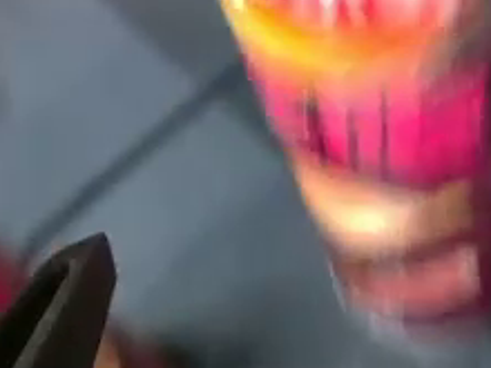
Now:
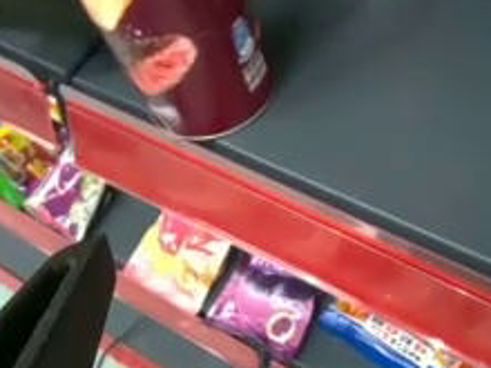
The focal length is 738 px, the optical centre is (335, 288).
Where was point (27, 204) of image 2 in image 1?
hidden
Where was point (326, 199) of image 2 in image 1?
out of view
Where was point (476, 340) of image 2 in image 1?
out of view
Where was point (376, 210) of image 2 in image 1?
out of view
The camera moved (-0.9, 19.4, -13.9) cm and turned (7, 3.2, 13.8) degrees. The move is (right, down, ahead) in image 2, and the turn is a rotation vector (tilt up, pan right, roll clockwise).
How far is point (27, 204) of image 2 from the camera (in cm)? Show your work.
Match in image 1: hidden, so can't triangulate
Depth ≈ 88.1 cm
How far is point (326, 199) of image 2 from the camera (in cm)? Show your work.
Match in image 1: out of view, so can't triangulate
Depth ≈ 31.7 cm
